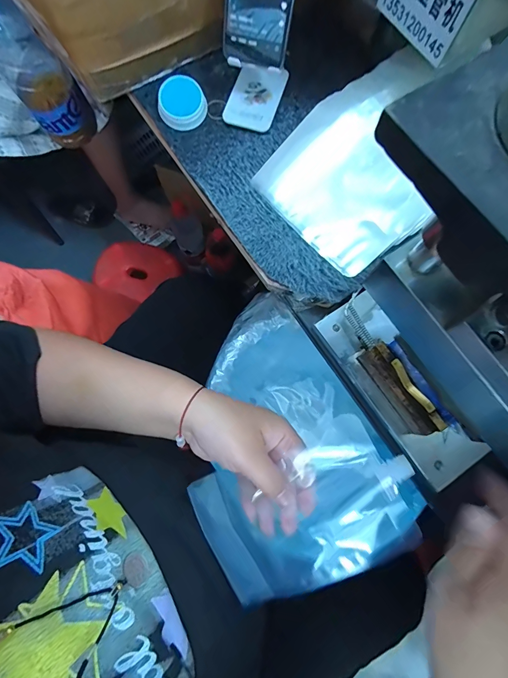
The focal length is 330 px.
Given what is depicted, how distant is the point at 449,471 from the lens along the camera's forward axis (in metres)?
0.350

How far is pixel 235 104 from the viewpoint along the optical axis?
44.0 cm

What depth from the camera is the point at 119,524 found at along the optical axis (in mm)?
281

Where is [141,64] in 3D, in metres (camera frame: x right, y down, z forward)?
(-0.147, -0.359, 0.430)

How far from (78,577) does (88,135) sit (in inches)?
28.61

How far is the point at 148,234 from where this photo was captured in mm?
1119

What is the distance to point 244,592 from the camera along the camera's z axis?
317mm

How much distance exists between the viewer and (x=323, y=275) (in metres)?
0.394

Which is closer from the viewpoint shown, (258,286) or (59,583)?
(59,583)

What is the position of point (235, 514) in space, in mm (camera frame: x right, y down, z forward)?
(-17, 169, 317)

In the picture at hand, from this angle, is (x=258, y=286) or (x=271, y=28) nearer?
(x=271, y=28)

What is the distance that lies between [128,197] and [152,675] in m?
1.291

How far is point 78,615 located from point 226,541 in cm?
13.5

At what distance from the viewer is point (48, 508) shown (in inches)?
9.71

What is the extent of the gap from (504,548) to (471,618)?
49 millimetres

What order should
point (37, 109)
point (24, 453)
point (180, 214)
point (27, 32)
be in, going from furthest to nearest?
1. point (180, 214)
2. point (37, 109)
3. point (27, 32)
4. point (24, 453)

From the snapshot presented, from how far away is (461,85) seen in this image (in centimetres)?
12.1

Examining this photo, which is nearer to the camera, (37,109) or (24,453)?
(24,453)

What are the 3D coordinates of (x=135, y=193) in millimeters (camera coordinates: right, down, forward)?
(-436, -534, 1207)

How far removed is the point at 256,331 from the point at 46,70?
0.591 m

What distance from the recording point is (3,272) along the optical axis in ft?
1.731

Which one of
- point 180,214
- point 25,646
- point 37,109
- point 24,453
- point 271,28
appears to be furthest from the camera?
point 180,214

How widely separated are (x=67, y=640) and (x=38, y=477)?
11.0 centimetres
